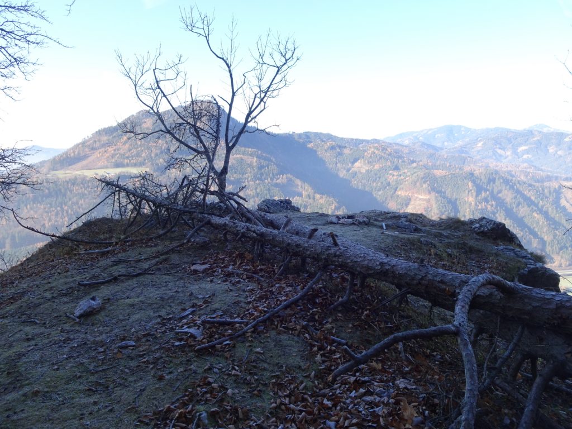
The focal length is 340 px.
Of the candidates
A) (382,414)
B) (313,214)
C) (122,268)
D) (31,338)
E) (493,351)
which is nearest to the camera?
(382,414)

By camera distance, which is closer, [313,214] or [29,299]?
[29,299]

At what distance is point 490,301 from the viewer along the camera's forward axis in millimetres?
3730

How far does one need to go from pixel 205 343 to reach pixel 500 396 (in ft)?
10.9

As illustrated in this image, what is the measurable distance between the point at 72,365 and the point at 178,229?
20.4 ft

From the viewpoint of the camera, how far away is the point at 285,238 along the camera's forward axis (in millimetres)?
6355

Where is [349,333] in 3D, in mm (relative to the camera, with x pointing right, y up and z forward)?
(858, -1593, 4566)

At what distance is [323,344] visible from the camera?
14.0 feet

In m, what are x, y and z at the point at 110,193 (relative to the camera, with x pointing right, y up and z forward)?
(-5.25, 0.63, 10.17)

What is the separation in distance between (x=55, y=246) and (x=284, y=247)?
834 cm

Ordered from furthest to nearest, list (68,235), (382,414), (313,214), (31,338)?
(313,214), (68,235), (31,338), (382,414)

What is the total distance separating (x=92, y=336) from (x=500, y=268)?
11127mm

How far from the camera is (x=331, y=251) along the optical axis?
5383mm

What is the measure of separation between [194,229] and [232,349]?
4636 mm

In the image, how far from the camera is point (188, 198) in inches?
372

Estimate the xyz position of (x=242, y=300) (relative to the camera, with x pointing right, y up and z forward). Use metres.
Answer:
(-0.68, -1.35, 5.33)

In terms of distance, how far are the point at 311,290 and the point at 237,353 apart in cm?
187

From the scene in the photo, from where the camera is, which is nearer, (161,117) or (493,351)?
(493,351)

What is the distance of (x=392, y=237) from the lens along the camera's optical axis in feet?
38.4

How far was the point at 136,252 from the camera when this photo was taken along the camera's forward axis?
27.3 ft

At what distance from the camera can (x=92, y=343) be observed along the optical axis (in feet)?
14.5

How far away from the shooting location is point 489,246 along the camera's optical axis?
12.9 m

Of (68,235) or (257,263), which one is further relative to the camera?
(68,235)
